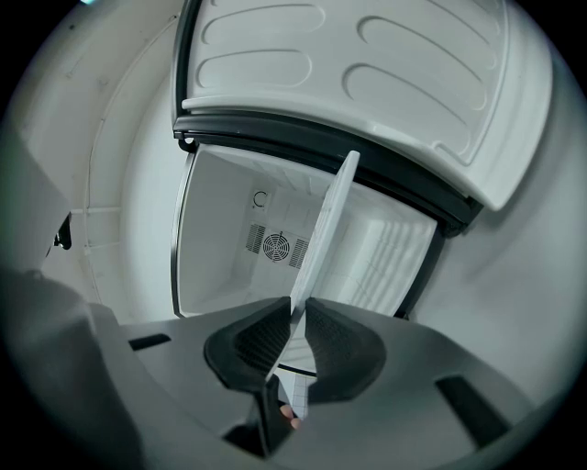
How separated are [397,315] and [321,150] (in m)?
0.285

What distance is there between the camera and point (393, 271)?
0.719ft

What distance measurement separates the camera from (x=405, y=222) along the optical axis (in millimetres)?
213

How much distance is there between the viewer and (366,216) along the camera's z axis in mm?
350

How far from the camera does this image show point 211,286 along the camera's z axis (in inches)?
14.01

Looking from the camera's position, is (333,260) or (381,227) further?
(333,260)

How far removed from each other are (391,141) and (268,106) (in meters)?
0.120

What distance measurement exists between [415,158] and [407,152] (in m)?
0.011

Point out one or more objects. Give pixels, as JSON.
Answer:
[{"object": "shelf", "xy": [326, 229]}]

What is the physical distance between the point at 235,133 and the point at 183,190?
0.510 ft

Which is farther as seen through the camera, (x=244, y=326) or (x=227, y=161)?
(x=227, y=161)

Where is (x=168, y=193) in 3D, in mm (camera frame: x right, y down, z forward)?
(-856, -250, 721)

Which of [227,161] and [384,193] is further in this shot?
[227,161]

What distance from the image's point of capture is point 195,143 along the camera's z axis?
194mm

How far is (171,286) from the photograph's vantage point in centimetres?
24.1

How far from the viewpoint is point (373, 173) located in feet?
0.413

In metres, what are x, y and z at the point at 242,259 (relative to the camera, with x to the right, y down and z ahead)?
(-0.176, 0.095, 0.437)

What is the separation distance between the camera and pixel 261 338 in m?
0.074
